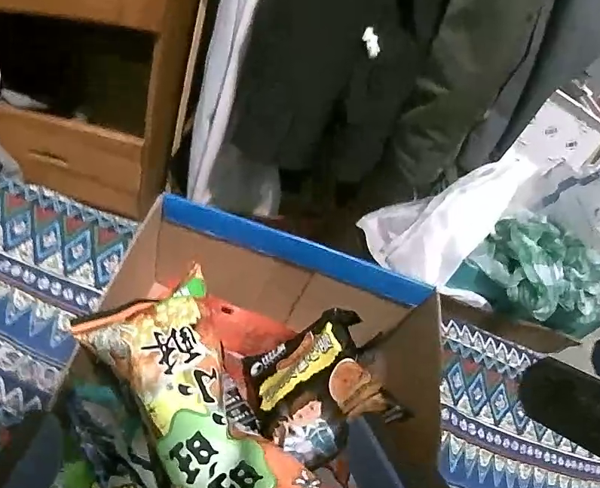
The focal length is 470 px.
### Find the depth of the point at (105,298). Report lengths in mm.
262

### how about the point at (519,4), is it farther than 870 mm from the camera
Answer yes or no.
No

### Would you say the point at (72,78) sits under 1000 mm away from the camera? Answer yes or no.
Yes

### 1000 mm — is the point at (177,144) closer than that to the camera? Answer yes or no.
Yes

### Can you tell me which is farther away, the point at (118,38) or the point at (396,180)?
point at (118,38)

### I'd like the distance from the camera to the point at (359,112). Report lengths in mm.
589

